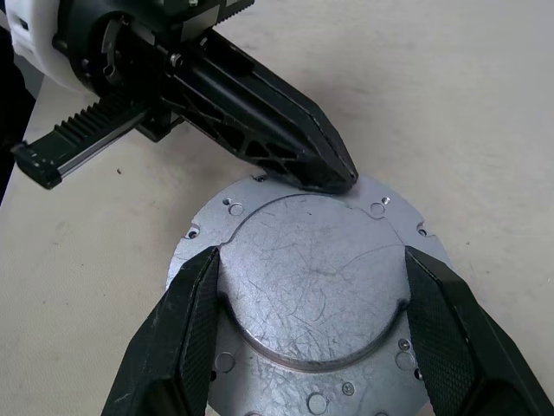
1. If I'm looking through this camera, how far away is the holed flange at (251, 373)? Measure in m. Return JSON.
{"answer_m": 0.087}
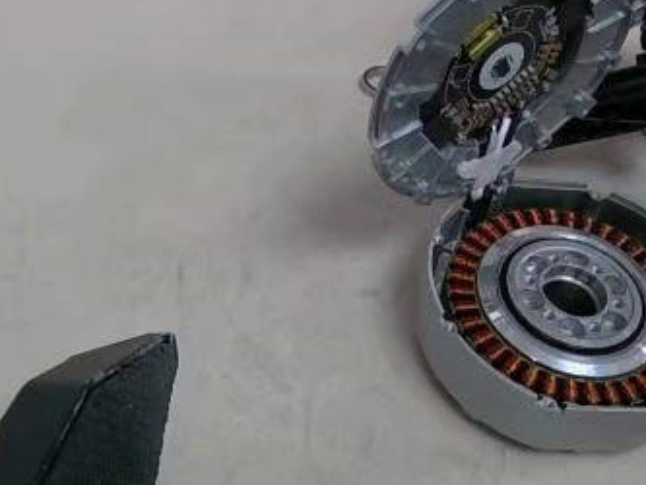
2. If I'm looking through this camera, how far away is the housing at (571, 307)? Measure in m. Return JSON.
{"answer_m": 0.231}
